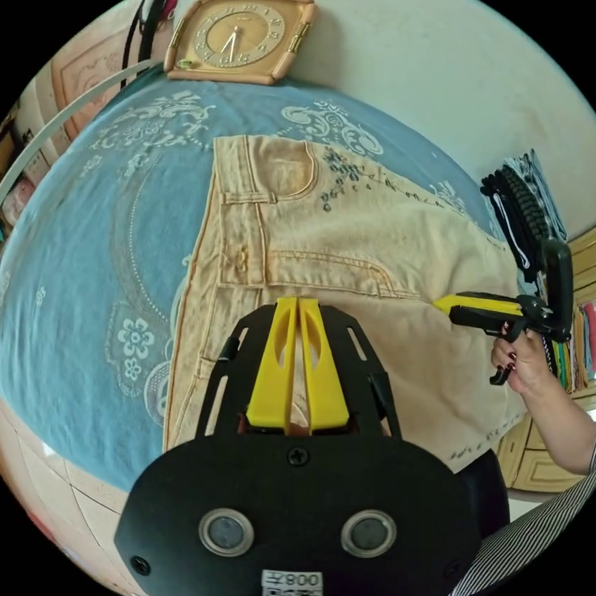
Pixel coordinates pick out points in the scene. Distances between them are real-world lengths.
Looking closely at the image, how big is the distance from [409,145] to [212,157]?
0.705m

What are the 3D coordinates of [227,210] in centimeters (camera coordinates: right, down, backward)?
(-9.9, -12.5, -25.6)

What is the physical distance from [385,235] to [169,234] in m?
0.345

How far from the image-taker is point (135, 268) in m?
0.208

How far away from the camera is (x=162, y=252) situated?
0.740 feet

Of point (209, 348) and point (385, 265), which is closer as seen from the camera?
point (209, 348)

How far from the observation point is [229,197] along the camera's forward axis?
10.23 inches

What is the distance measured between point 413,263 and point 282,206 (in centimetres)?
24.5

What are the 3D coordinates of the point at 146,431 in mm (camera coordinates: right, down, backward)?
(-178, 154, -156)

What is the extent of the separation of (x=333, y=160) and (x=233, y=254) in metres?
0.266

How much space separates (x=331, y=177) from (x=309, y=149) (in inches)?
2.77

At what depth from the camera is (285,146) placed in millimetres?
296

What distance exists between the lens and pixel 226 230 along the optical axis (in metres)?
0.248

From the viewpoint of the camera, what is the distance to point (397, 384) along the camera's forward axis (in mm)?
238

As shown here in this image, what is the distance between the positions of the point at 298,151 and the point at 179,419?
1.445 feet

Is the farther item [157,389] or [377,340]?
[377,340]

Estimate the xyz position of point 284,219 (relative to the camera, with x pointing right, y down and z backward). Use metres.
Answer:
(-0.019, -0.113, -0.274)

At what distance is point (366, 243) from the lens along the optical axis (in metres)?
0.304

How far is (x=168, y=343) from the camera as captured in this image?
198mm

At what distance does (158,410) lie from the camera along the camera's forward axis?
170 millimetres
